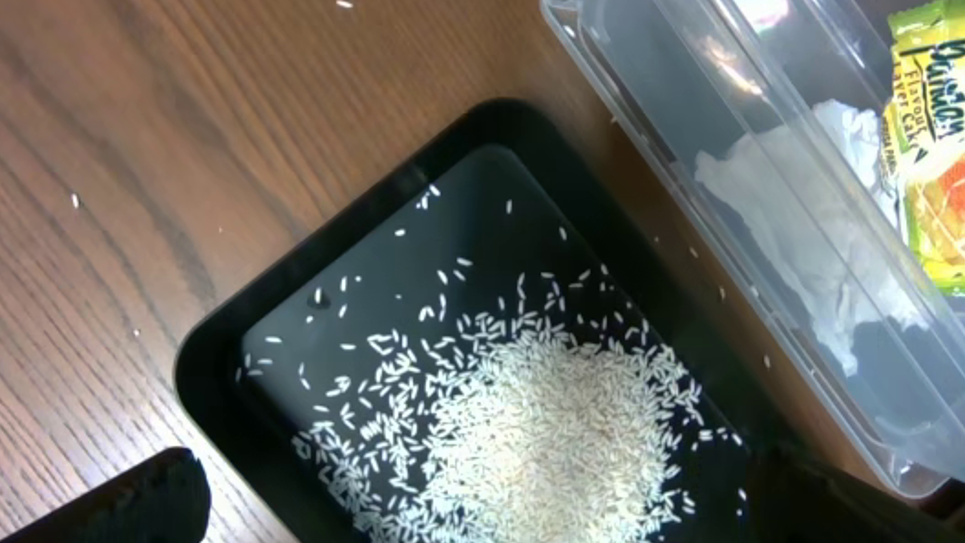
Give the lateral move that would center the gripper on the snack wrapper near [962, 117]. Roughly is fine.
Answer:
21 cm right
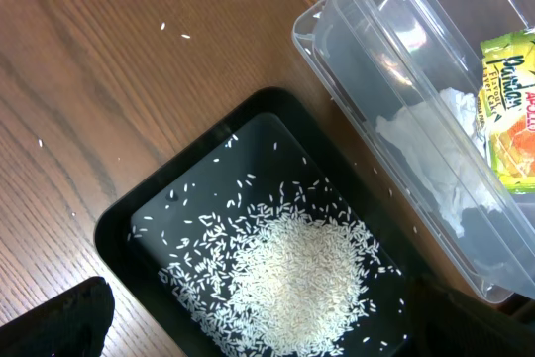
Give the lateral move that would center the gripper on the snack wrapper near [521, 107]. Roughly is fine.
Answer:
21 cm right
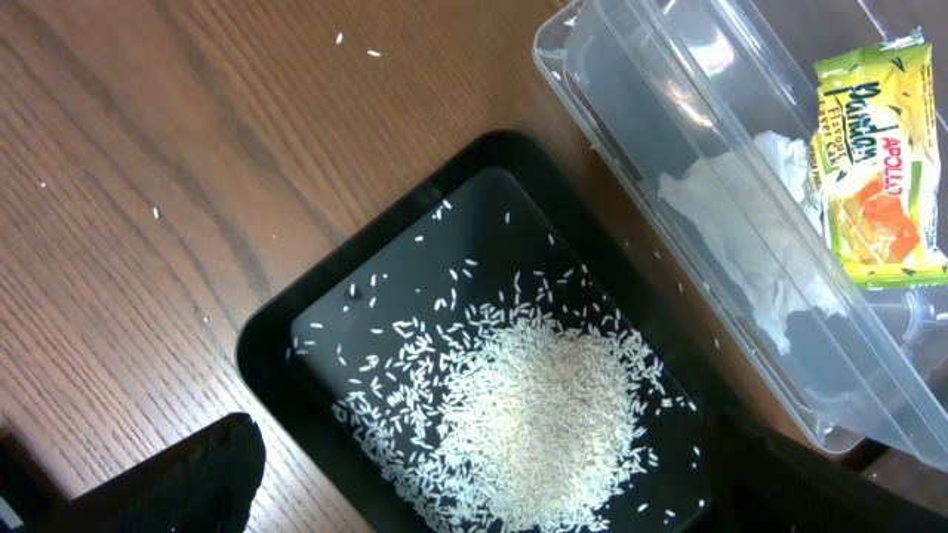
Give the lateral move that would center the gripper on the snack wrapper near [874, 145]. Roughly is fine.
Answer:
21 cm right
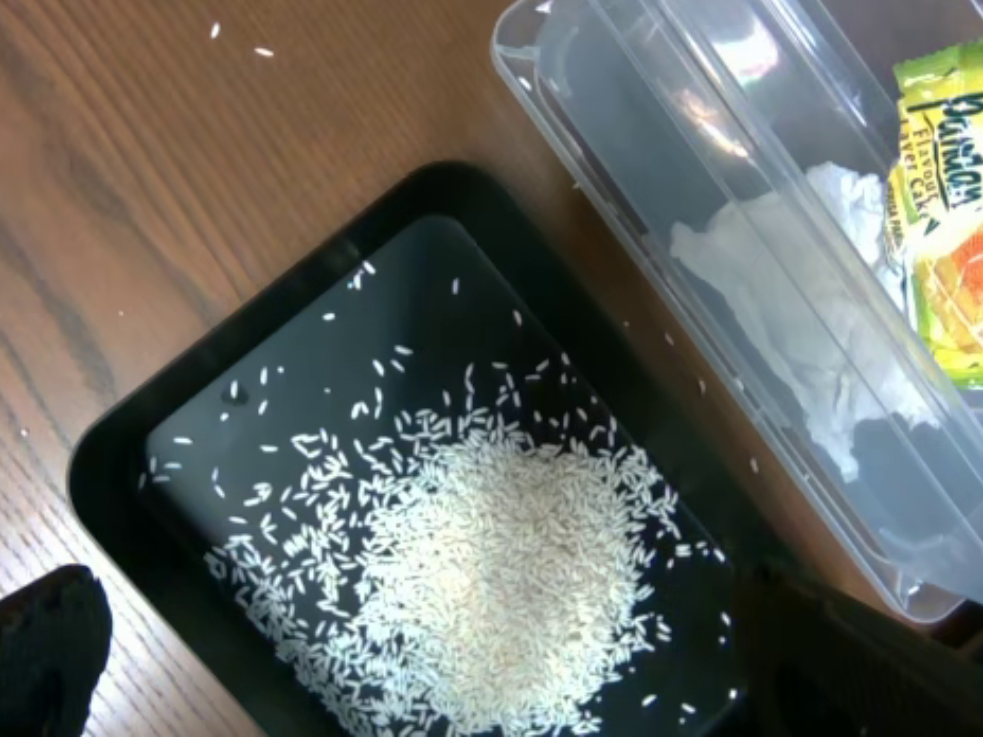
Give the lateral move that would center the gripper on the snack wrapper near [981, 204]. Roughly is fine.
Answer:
21 cm right
